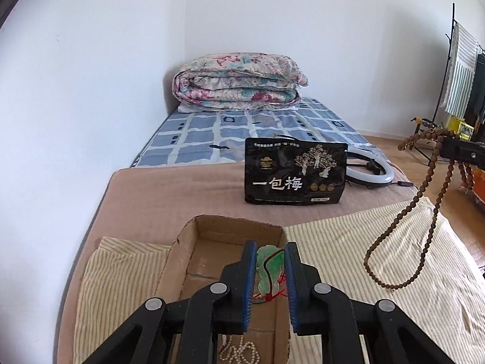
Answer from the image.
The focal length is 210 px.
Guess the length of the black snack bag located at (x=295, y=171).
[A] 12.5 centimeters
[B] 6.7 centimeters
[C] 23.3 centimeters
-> C
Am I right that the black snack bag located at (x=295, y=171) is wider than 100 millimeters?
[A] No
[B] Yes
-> B
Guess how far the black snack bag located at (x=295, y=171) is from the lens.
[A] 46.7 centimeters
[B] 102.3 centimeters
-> A
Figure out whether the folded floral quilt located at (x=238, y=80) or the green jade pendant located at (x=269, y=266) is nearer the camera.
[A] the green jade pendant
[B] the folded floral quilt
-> A
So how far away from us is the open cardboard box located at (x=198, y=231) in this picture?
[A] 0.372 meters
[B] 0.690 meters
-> A
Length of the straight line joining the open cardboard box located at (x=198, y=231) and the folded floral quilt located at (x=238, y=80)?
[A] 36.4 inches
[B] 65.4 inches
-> A
